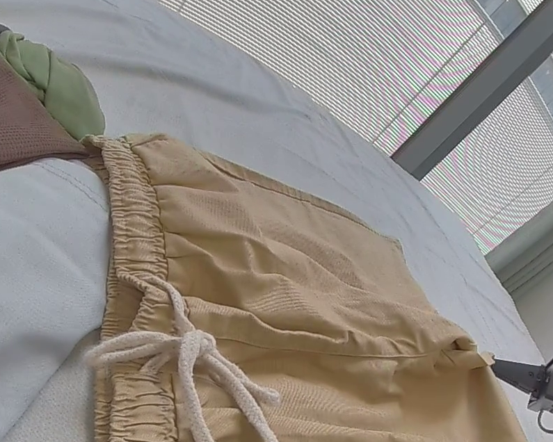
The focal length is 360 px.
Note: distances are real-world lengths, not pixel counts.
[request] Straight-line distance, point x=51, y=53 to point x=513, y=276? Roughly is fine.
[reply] roughly 2.03 m
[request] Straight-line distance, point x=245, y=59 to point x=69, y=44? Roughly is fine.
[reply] roughly 0.63 m
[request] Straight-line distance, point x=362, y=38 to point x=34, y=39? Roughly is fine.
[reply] roughly 1.11 m
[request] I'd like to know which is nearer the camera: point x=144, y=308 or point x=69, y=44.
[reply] point x=144, y=308
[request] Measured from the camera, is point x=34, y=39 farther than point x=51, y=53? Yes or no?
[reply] yes
